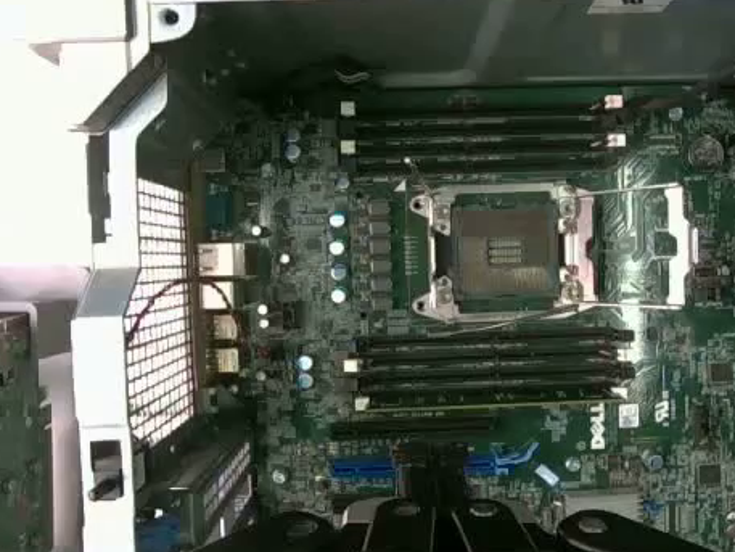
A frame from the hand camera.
With the spot at <108, 15> set to zero depth, the gpu at <8, 480> sits at 118 mm.
Along the camera's viewing axis, the motherboard at <669, 361> is 346 mm out.
The distance from the camera to the empty CPU socket at <507, 251> is 347 mm.
Taking depth into account, the motherboard at <669, 361> and the gpu at <8, 480> are 352 mm apart.
The real-world distance between the empty CPU socket at <507, 251> and the spot at <706, 195> is approximately 118 mm.
The depth of the spot at <639, 353> is 347 mm.
